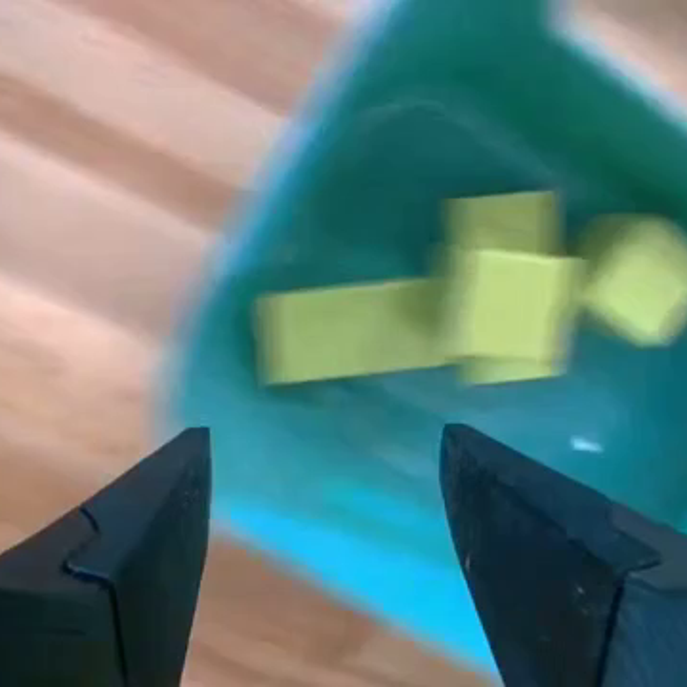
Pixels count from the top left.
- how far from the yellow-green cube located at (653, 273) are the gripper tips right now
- 12.9 centimetres
